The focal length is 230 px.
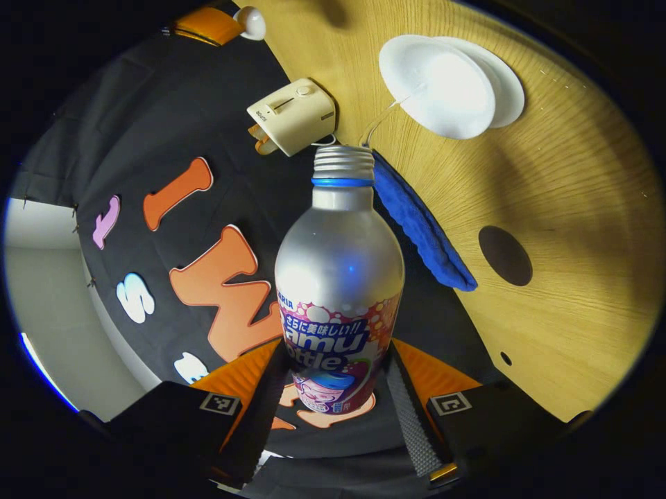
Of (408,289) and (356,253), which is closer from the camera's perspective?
(356,253)

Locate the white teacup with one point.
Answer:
[444, 86]

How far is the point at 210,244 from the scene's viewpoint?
56.1 cm

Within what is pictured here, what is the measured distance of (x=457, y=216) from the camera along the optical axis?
28.2 cm

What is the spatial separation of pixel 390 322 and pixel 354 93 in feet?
1.19

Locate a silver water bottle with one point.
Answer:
[338,277]

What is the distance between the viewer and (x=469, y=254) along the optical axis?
31.9cm

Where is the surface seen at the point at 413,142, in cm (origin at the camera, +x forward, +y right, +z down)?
(24.9, 10.6, -16.2)

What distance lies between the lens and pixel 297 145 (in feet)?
1.57

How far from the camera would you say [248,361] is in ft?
0.34

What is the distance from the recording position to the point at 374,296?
0.08 m

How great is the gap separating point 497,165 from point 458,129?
76mm

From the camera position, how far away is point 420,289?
524mm

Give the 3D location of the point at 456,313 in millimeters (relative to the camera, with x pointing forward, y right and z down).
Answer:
(514, 338, 196)

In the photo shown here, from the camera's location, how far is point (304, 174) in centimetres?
56.7

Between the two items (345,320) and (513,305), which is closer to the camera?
(345,320)

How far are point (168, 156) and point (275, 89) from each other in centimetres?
39.7

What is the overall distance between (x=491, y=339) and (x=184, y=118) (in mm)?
1134
